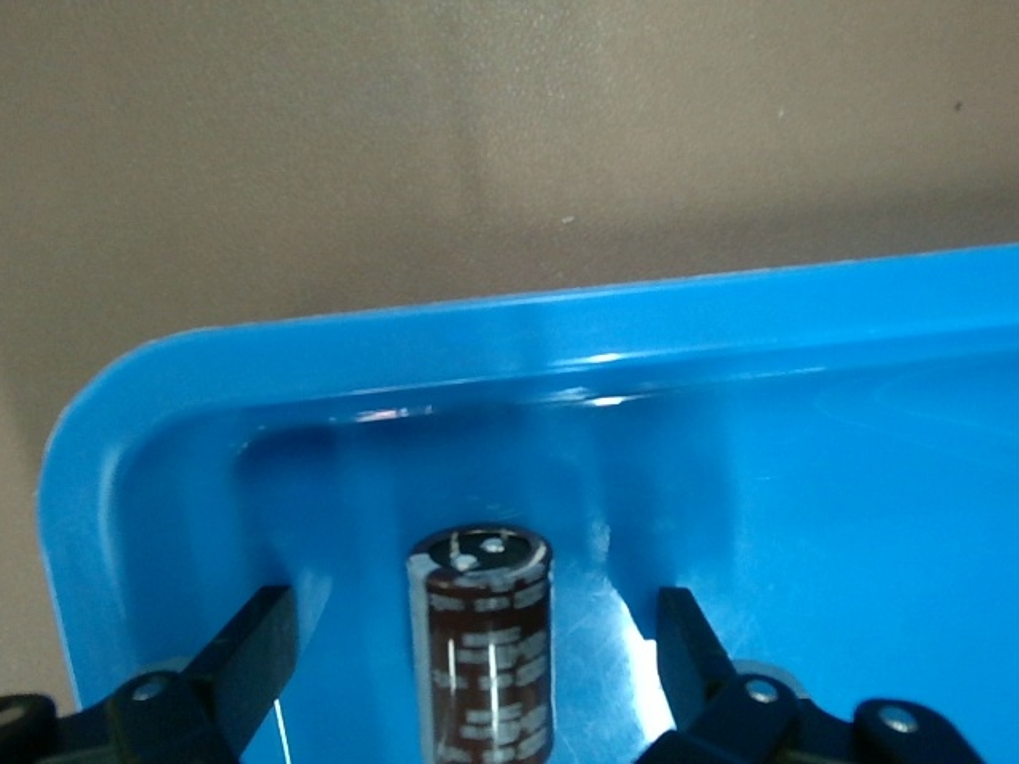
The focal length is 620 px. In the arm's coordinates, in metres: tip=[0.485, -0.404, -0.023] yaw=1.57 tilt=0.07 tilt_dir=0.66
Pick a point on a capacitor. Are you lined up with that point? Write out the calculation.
Capacitor: at (480, 576)
Spot straight below the gripper: (475, 622)
Offset right in the image ≈ 0.003 m
Offset up in the image ≈ 0.029 m
Image right, in the arm's axes = (cos(yaw), sin(yaw)) = (cos(1.57), sin(1.57)) = (0.001, 1.000)
Image up, in the arm's axes = (-sin(yaw), cos(yaw)) = (-1.000, 0.001)
Move = offset right * image right + offset up * image up = 0.003 * (0.001, 1.000) + 0.029 * (-1.000, 0.001) = (-0.029, 0.003) m
Target = tip + move = (0.485, -0.404) + (-0.029, 0.003) = (0.456, -0.401) m
Length of the move = sqrt((-0.029)^2 + 0.003^2) = 0.029 m
Lined up (within 0.02 m)? 0.029 >= 0.02, so no
